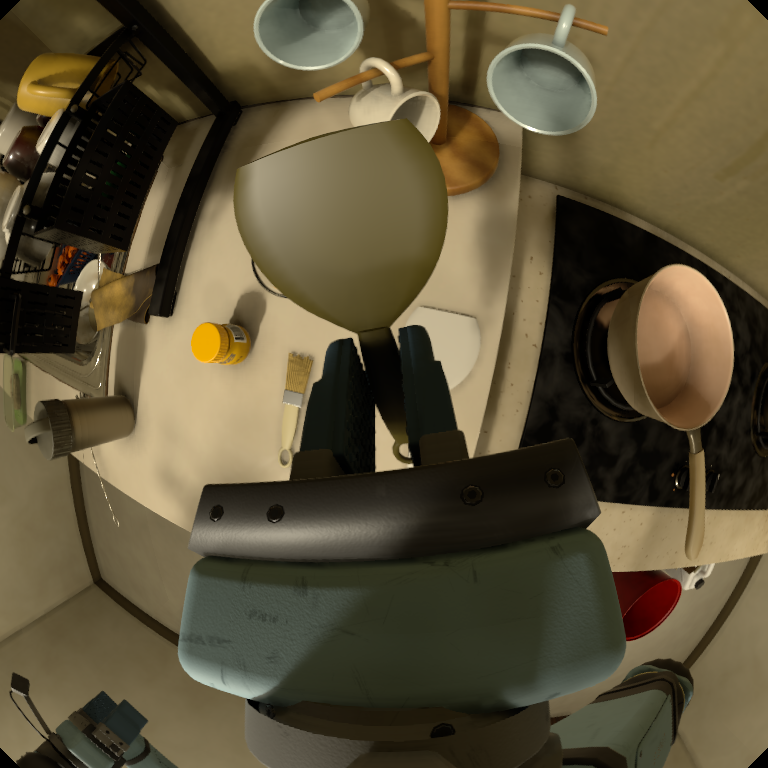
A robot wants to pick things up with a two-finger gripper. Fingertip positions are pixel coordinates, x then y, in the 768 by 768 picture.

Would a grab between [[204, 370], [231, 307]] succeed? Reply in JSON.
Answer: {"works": true}

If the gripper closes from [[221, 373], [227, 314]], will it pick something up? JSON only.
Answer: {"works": true}

